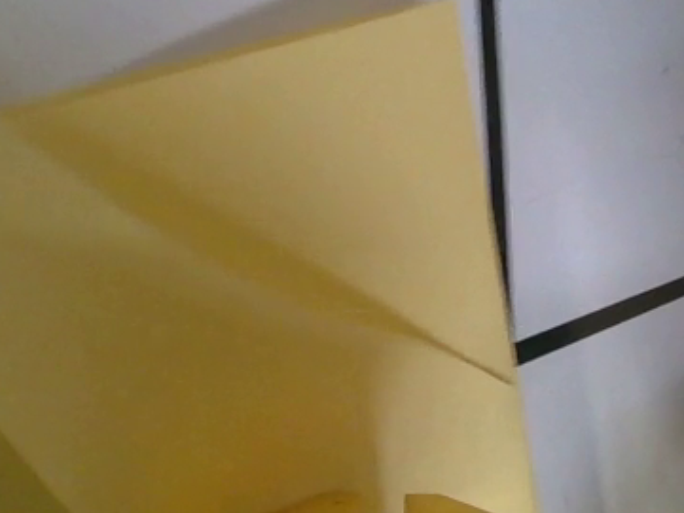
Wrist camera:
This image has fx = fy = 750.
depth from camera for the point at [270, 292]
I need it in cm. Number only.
9
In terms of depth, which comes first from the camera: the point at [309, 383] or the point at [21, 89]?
point at [21, 89]
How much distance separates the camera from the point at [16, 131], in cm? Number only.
7
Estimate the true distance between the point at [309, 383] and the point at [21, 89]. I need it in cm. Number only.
5
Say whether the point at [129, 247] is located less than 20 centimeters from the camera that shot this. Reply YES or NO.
YES.
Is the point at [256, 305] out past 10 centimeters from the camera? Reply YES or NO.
NO.
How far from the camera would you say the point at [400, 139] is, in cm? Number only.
10
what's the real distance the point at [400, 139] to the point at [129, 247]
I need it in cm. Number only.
4
